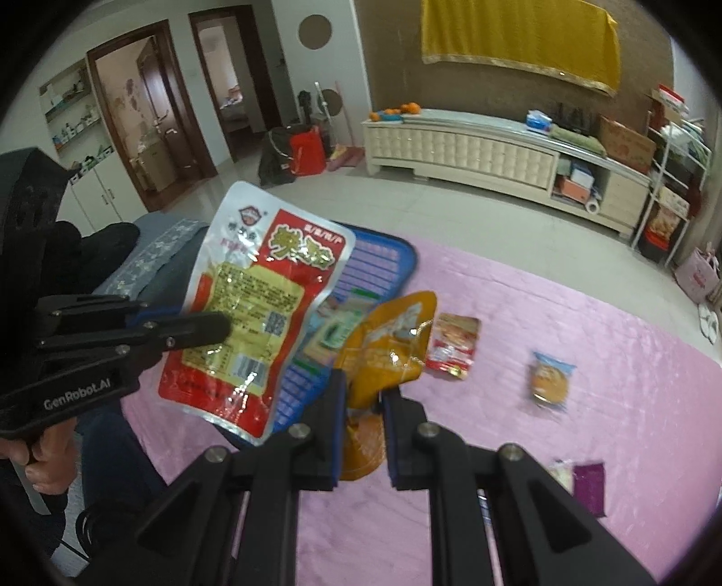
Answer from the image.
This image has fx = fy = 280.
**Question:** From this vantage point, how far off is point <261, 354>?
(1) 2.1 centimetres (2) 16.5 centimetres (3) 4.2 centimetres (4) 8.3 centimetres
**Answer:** (2) 16.5 centimetres

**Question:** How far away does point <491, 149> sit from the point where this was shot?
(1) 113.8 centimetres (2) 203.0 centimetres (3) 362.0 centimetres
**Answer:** (1) 113.8 centimetres

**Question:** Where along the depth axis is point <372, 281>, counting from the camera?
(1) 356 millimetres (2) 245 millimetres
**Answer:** (1) 356 millimetres

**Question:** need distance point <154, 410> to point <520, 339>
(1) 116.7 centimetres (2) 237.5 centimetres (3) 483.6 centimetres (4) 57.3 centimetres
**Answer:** (4) 57.3 centimetres

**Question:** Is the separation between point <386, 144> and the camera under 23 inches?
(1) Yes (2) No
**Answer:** (2) No

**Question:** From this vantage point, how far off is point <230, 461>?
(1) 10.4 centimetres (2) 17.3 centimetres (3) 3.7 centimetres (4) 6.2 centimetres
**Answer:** (4) 6.2 centimetres

